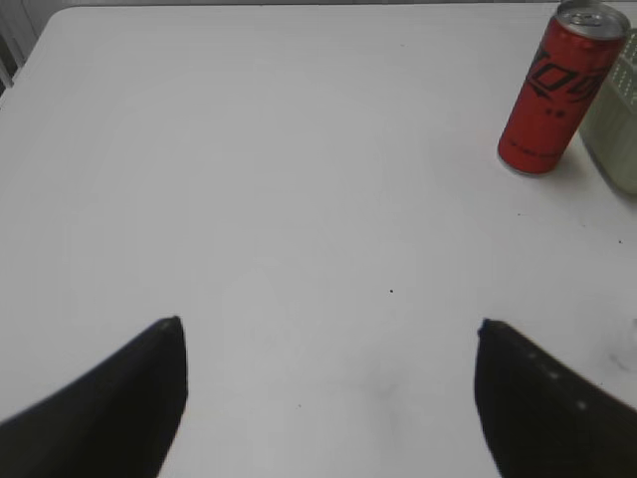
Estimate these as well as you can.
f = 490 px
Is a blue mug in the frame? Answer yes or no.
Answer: No
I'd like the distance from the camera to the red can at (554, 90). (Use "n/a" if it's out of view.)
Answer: 40.6 centimeters
